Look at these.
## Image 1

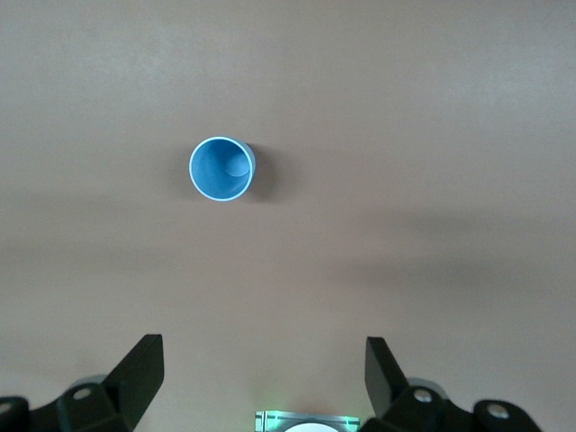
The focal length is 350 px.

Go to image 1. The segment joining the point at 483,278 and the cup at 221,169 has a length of 45.5 cm.
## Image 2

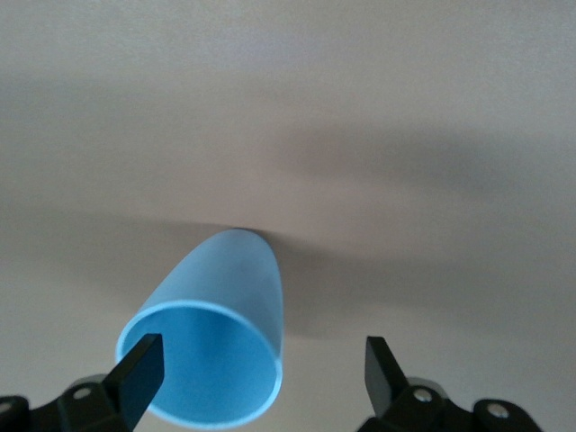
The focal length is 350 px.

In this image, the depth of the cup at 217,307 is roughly 14.8 cm.
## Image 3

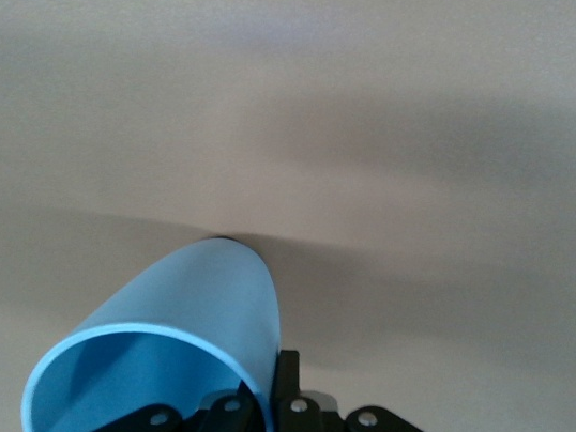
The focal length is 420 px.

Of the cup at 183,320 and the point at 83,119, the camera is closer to the cup at 183,320.
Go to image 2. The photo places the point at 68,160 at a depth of 23.2 cm.
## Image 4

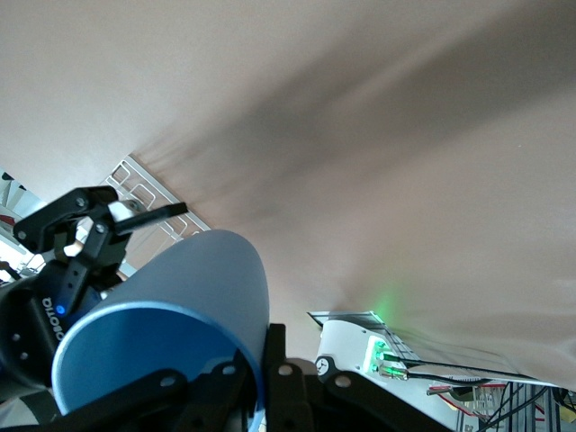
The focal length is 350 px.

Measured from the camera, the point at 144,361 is 17.3 cm away.
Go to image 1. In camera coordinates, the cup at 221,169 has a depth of 52.0 cm.
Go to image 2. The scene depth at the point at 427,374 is 29.2 cm.
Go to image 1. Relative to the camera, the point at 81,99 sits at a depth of 50.8 cm.
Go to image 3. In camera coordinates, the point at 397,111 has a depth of 18.7 cm.
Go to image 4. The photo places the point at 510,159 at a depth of 36.5 cm.
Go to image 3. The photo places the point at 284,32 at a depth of 17.7 cm.
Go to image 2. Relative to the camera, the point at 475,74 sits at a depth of 20.2 cm.
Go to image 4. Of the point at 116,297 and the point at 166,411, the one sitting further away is the point at 116,297.
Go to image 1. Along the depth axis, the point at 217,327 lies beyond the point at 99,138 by 8.2 cm.
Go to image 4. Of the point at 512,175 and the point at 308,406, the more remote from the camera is the point at 512,175.
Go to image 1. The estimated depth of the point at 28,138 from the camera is 52.5 cm.
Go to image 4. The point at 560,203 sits 37.8 cm from the camera.
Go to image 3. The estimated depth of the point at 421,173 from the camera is 19.7 cm.
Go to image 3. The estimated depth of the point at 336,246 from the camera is 21.6 cm.
